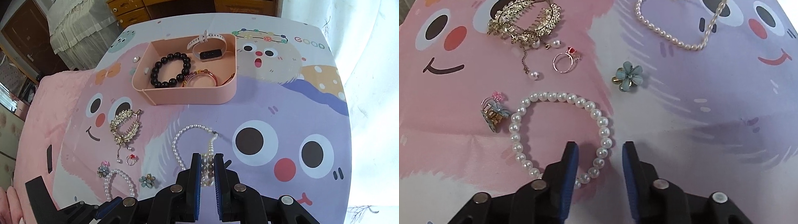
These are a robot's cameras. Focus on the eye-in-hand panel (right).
Of the gold hair comb at (523, 19) and the blue flower brooch at (630, 79), the more distant from the viewpoint is the gold hair comb.
The physical width of the blue flower brooch at (630, 79) comes out to 23 millimetres.
Measured from the camera, the red stone at (564, 61) is 160 millimetres away.
